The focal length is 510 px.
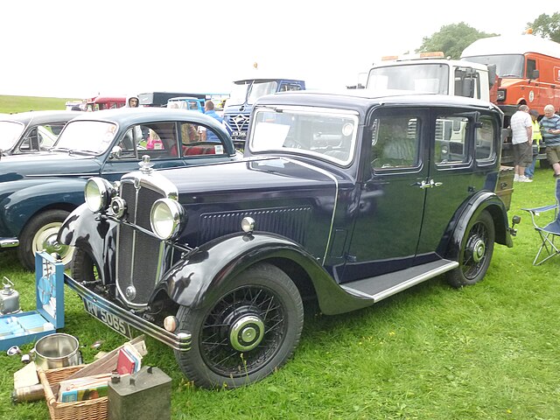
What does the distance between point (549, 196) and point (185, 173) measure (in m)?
8.38

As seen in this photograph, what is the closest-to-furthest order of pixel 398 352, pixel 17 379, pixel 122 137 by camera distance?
pixel 17 379 → pixel 398 352 → pixel 122 137

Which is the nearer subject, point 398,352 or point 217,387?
point 217,387

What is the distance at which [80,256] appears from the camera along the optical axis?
3.99 metres

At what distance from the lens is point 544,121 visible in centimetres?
1138

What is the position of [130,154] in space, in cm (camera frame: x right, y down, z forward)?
(-172, -64, 587)

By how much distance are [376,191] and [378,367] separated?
1340mm

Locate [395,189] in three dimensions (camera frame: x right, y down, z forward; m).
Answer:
(0.95, -0.17, 4.16)

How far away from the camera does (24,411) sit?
2900 mm

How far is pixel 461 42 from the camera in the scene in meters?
48.7

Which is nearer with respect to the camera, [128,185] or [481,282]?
[128,185]

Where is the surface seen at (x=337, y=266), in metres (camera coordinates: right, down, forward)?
(0.45, 0.44, 3.97)

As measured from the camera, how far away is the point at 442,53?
1141 centimetres

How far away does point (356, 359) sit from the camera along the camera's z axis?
11.9 feet

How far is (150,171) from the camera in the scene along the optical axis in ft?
11.0

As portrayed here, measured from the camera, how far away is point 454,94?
1017 cm

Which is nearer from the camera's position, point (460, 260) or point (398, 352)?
point (398, 352)

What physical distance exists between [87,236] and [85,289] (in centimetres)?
53

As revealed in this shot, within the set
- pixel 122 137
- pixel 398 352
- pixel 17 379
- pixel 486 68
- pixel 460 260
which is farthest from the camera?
pixel 486 68

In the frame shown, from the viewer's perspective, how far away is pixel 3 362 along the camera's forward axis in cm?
343

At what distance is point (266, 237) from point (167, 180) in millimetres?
718

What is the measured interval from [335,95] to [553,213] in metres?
5.74

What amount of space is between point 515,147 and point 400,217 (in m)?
8.14
